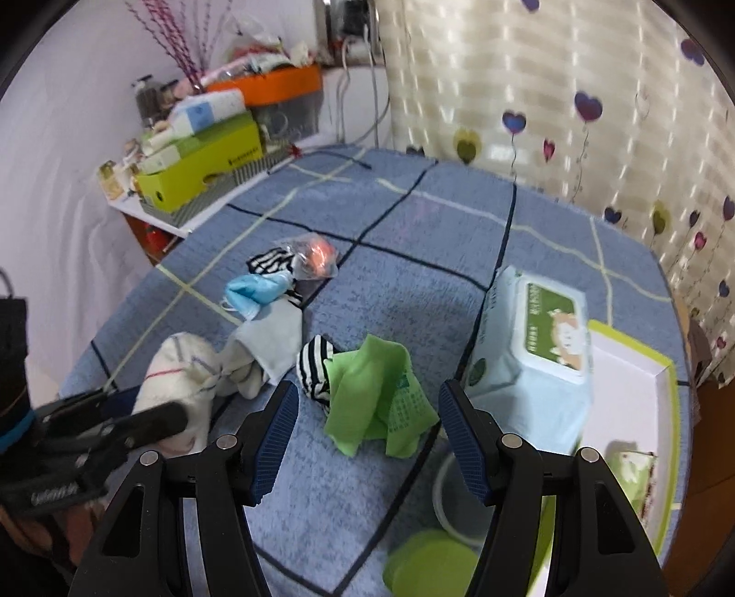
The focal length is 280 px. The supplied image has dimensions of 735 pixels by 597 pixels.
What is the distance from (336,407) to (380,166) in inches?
17.66

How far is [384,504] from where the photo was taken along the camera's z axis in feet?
0.555

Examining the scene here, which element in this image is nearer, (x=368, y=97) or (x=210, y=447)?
(x=210, y=447)

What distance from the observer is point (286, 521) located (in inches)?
6.29

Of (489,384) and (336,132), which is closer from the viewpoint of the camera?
(489,384)

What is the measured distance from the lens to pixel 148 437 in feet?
0.331

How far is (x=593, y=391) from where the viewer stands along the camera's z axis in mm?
203

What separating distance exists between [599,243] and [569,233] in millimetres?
69

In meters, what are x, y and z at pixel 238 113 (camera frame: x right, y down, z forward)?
(-0.276, -0.428, 0.449)

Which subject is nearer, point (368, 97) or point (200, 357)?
point (200, 357)

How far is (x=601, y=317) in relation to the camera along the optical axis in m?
0.254

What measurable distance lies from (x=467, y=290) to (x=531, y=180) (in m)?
0.370

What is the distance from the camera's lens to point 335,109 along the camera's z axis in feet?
2.023

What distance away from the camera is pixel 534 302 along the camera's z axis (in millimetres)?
191

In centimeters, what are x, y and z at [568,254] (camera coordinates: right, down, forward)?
(29.1, -8.3, 32.5)

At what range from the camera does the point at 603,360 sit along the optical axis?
8.67 inches

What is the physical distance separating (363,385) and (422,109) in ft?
1.800

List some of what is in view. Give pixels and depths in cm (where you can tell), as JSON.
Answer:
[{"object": "shelf", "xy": [178, 229], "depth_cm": 41.6}, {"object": "wipes pack", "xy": [533, 348], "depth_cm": 16.1}, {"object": "crumpled green cloth", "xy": [381, 394], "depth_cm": 18.9}, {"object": "clear tub", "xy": [454, 495]}, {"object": "striped sock ball", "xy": [315, 367], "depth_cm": 21.5}]
